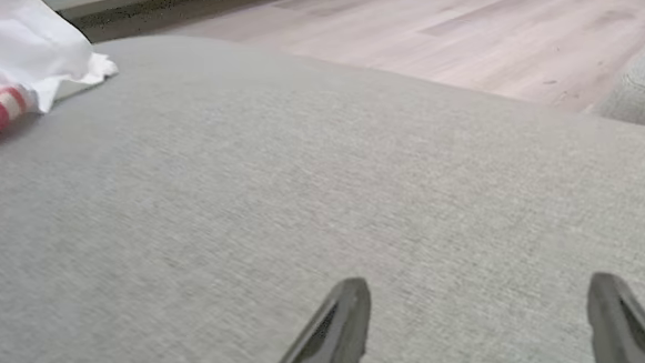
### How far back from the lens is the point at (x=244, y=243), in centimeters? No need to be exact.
20

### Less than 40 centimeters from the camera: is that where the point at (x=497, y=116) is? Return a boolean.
True

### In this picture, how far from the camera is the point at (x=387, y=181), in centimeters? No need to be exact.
23

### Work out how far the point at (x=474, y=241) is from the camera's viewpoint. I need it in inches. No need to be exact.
7

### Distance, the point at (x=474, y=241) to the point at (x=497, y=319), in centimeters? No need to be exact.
4

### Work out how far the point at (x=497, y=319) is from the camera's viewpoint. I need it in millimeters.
144

